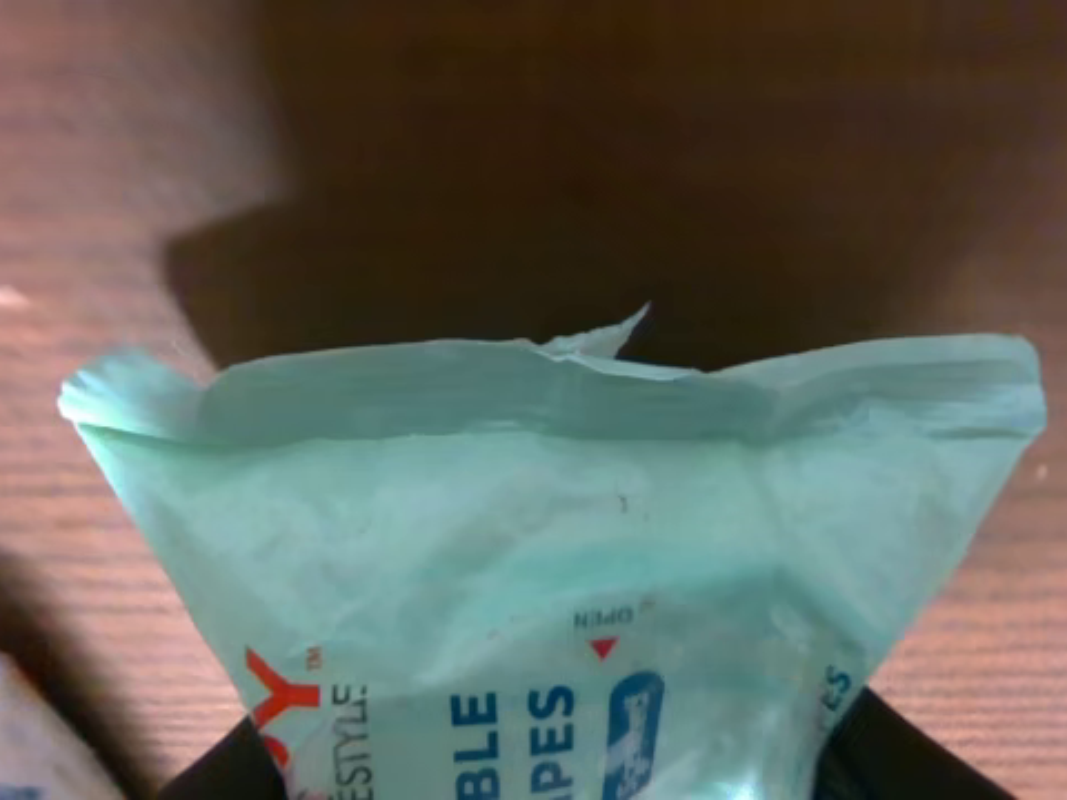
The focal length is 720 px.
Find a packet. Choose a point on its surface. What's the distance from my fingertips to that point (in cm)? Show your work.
Where the fingertips would meet: pixel (541, 662), depth ≈ 9.5 cm
Packet: pixel (572, 534), depth ≈ 6.3 cm
Forward = object depth - fingertip depth = 6.3 - 9.5 = -3.2 cm
Right of the fingertips ≈ 0.3 cm
Down from the fingertips ≈ -2.3 cm
Distance = √(forward² + right² + down²) = √((-3.2)² + 0.3² + (-2.3)²) = 4.0 cm
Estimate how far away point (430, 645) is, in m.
0.063
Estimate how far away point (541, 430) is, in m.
0.066
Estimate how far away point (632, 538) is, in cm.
6.4
